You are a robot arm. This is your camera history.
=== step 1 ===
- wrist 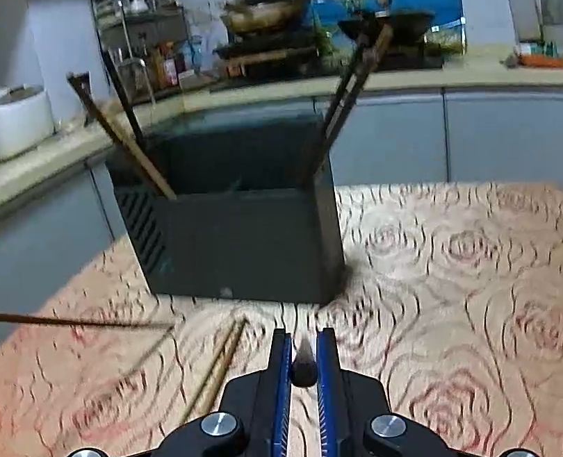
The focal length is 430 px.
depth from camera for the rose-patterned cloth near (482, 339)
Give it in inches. 11.9
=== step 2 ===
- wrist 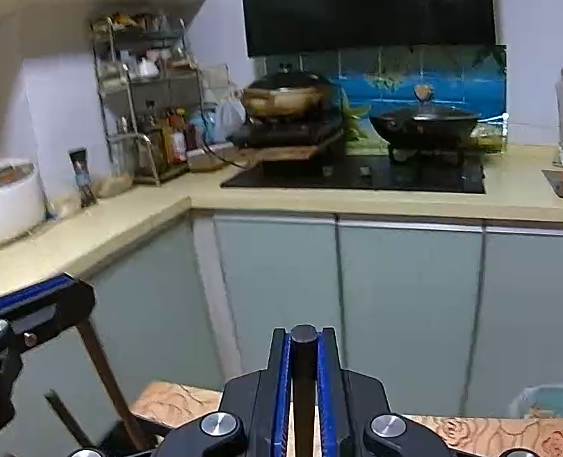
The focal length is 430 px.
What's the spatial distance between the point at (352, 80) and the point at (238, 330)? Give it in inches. 37.4
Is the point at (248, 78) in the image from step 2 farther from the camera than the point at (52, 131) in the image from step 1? Yes.
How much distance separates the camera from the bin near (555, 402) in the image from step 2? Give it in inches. 36.4
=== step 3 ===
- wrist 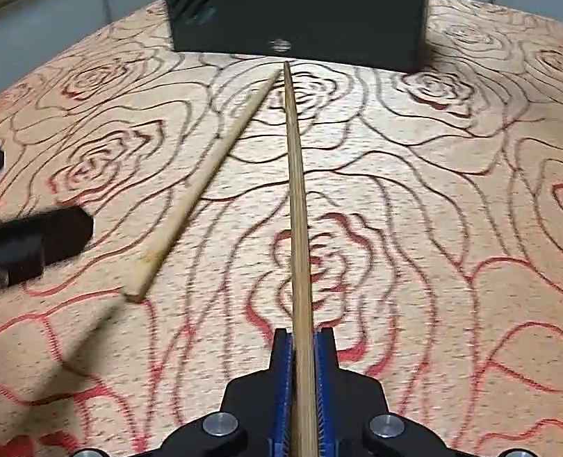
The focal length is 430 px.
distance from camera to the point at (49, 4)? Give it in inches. 26.5
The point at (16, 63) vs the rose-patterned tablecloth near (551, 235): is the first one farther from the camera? Yes.
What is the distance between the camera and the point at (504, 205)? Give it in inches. 6.9
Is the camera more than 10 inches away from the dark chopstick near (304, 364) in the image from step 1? No.
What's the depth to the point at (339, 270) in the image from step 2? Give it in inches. 43.8
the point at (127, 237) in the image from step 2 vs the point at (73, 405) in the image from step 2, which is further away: point at (127, 237) in the image from step 2
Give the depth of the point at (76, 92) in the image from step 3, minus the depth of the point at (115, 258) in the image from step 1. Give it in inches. -10.7
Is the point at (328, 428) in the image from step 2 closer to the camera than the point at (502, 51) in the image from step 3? Yes.
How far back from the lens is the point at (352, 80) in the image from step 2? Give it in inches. 57.3
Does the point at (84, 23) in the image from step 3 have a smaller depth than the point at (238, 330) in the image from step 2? Yes.
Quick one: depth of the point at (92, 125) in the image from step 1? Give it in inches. 51.4
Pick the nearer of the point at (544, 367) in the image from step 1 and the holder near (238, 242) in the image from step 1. point at (544, 367) in the image from step 1
